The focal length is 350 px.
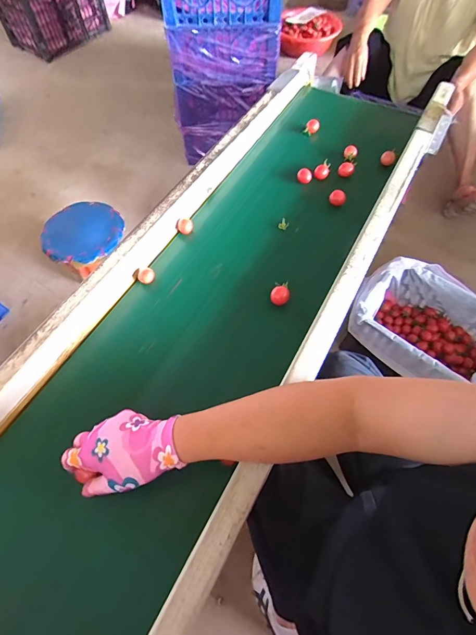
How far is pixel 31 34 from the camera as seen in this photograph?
2.026m

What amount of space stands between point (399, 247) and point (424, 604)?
127.3 centimetres

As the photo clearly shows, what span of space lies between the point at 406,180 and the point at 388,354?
1.467ft

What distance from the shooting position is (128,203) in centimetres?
154.5

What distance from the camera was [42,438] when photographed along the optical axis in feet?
1.669

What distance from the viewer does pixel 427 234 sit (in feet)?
4.243

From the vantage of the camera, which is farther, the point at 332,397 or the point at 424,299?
the point at 424,299

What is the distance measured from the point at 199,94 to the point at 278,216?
36.67 inches

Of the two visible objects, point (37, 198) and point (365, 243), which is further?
point (37, 198)

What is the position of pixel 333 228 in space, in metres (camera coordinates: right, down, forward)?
(0.183, -0.171, 0.679)

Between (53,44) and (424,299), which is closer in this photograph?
(424,299)

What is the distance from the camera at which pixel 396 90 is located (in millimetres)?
1557

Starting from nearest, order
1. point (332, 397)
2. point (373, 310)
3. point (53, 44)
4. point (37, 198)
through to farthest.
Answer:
point (332, 397)
point (373, 310)
point (37, 198)
point (53, 44)

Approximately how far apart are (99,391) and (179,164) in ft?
4.434

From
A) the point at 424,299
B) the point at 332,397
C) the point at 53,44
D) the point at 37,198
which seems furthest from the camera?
the point at 53,44

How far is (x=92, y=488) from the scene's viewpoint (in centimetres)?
42.2

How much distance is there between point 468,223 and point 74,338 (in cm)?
130.9

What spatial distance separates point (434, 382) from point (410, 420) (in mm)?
47

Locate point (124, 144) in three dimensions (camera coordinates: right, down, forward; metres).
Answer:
(-0.522, -0.796, 1.631)

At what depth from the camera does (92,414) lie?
1.810 ft

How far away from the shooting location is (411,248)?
1.316 meters

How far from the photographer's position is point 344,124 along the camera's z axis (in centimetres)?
99.7

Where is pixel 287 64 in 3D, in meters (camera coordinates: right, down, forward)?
(0.266, -1.366, 1.911)
